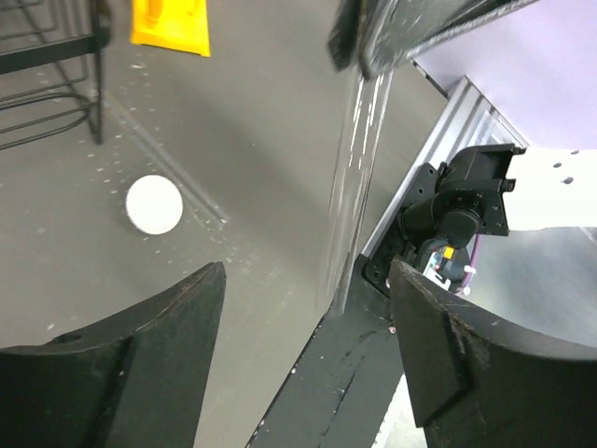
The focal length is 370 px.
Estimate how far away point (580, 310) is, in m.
0.58
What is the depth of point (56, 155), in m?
0.32
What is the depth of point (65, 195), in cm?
31.1
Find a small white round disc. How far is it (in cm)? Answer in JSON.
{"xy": [154, 200], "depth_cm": 32.8}
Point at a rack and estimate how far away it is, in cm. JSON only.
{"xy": [40, 46], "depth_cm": 18.8}
